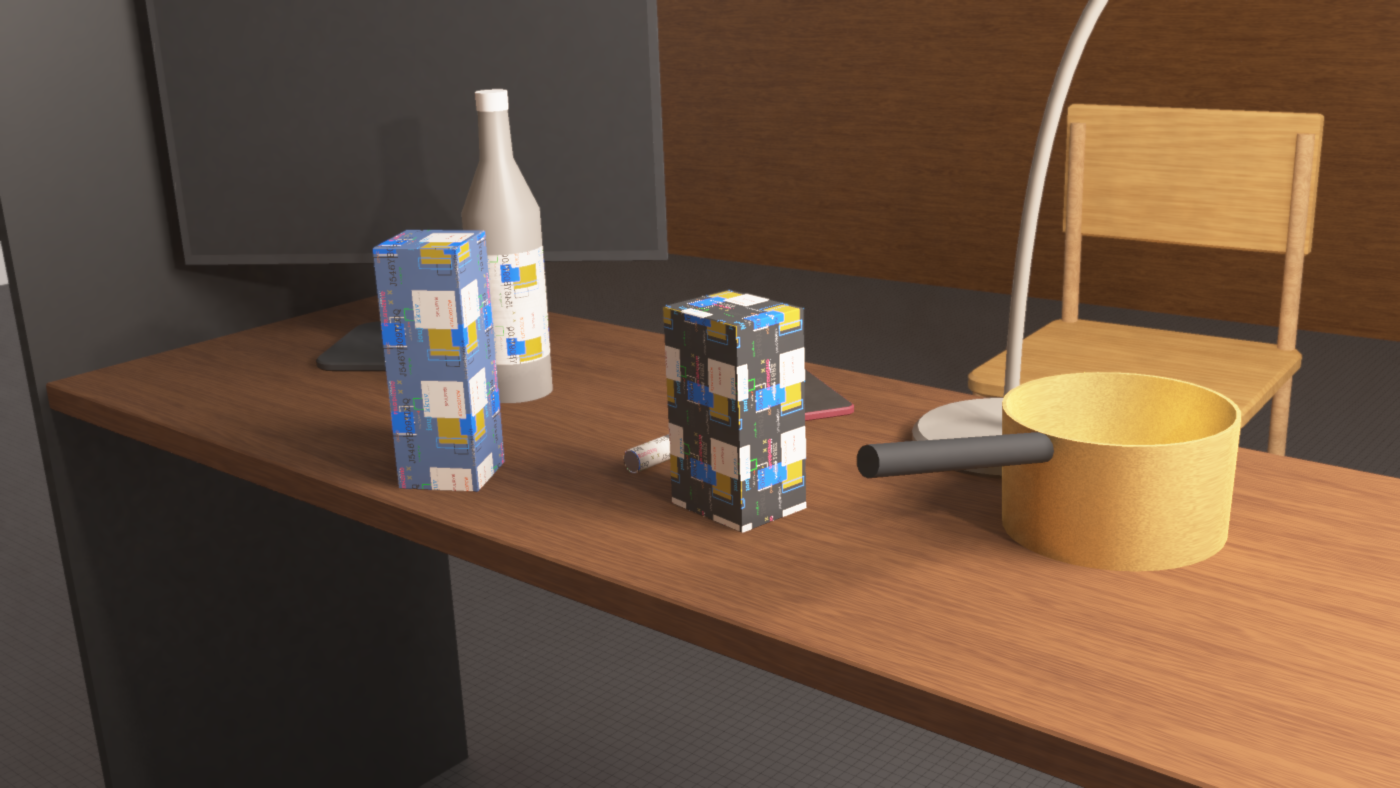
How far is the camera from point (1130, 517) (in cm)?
100.1

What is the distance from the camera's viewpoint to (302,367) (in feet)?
5.153

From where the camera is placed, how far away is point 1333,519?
42.78 inches

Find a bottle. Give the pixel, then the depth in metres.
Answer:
(510, 256), 1.381 metres

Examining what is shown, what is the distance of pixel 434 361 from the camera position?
117.3 cm

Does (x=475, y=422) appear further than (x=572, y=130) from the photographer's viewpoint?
No

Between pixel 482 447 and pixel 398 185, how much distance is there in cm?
46.5

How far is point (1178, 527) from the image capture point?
1006mm

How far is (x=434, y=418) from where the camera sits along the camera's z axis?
1189mm

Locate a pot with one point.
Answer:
(1099, 481)

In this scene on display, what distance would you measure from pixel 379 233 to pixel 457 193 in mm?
102

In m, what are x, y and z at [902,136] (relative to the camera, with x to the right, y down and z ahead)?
(0.663, -0.843, 4.694)

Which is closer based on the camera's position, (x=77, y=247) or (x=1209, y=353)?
(x=77, y=247)

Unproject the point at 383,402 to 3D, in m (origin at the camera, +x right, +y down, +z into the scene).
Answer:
(-0.318, 0.009, 1.443)

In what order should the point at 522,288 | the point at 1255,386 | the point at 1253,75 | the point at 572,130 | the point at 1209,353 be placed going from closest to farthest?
the point at 522,288, the point at 572,130, the point at 1255,386, the point at 1209,353, the point at 1253,75

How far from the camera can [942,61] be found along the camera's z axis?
178.78 inches

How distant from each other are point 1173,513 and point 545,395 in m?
0.662

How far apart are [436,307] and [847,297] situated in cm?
359.0

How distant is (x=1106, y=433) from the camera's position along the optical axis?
1.153 metres
